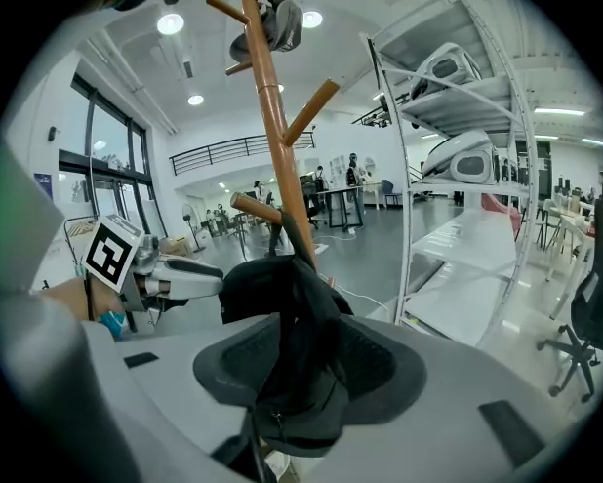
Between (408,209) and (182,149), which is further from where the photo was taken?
(182,149)

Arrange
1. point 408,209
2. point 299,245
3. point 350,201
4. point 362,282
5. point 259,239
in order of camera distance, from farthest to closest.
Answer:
point 259,239
point 350,201
point 362,282
point 408,209
point 299,245

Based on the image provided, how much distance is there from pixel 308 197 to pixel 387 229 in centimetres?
171.5

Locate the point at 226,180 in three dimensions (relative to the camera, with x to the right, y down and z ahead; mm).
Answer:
(-2765, -2268, 4892)

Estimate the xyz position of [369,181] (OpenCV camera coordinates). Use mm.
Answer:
(2072, -1865, 4070)

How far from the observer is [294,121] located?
154mm

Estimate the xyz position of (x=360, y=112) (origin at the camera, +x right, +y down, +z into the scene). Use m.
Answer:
(2.543, -5.669, 4.938)

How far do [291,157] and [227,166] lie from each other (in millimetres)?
5974

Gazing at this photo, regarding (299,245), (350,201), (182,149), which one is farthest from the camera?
(182,149)

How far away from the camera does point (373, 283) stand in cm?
113.0

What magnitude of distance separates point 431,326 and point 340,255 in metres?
1.219

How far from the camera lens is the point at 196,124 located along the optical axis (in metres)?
4.000

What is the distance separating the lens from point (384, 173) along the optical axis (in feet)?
11.880

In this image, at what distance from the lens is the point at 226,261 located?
8.614 ft

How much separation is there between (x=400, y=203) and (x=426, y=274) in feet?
10.211

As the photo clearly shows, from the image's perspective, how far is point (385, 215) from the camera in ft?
10.181

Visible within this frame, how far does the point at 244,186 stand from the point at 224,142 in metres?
1.881

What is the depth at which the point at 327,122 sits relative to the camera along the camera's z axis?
5254 mm

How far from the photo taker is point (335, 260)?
1.693 meters

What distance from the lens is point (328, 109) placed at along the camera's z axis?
4986 mm

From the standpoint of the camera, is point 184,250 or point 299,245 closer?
point 299,245

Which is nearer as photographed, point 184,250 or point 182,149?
point 184,250

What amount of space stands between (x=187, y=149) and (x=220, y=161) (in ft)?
4.621
